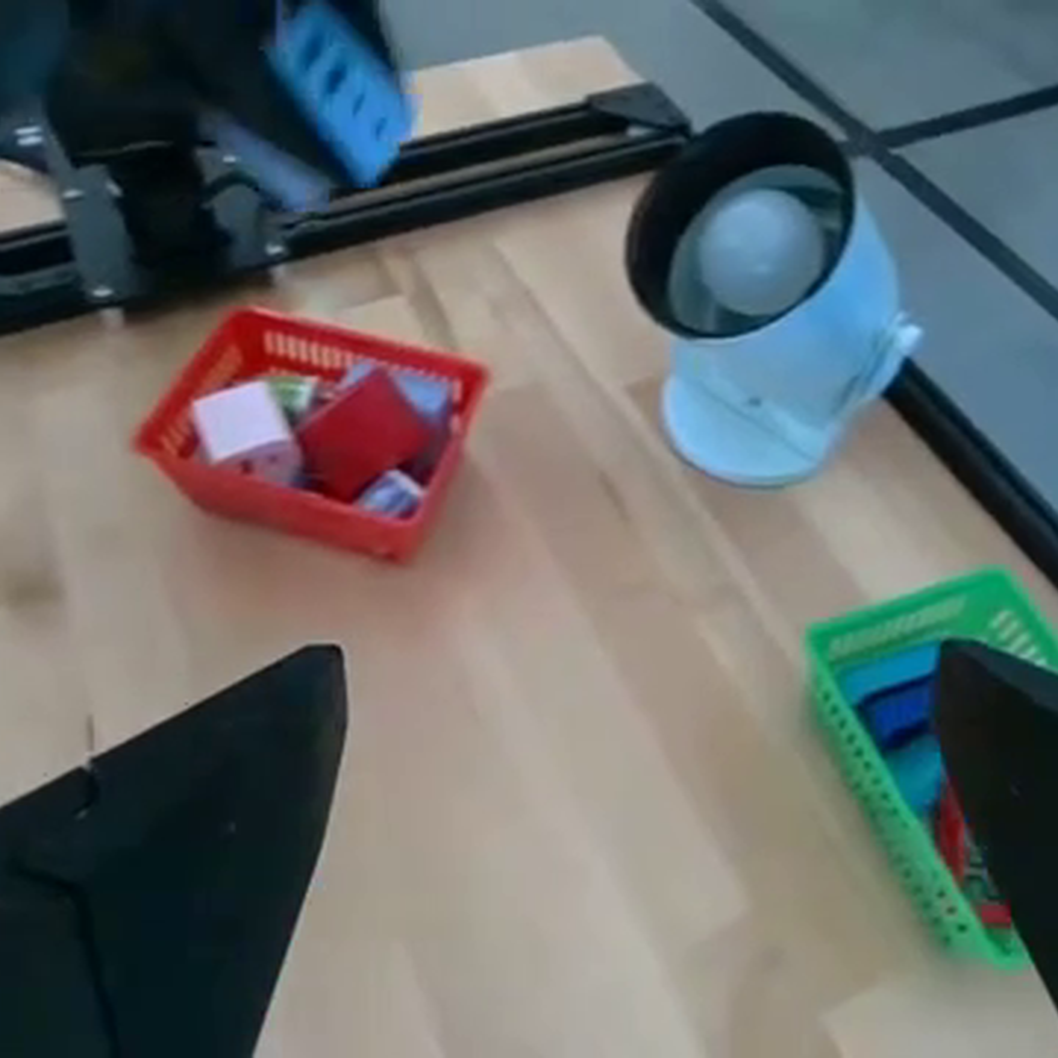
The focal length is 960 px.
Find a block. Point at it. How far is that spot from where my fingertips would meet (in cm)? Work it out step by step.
Where the fingertips would meet: pixel (653, 685), depth ≈ 10.9 cm
Block: pixel (242, 424), depth ≈ 47.7 cm
Ahead = object depth − fingertip depth = 47.7 − 10.9 = 36.8 cm
Right of the fingertips ≈ -17.0 cm
Down from the fingertips ≈ -6.8 cm
Total distance = √(ahead² + right² + down²) = √(36.8² + (-17.0)² + (-6.8)²) = 41.1 cm
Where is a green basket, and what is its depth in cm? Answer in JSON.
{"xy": [980, 606], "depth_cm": 45.7}
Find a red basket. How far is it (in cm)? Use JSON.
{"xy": [260, 342], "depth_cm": 54.1}
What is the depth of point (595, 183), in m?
0.704
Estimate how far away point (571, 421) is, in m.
0.568
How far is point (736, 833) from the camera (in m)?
0.430
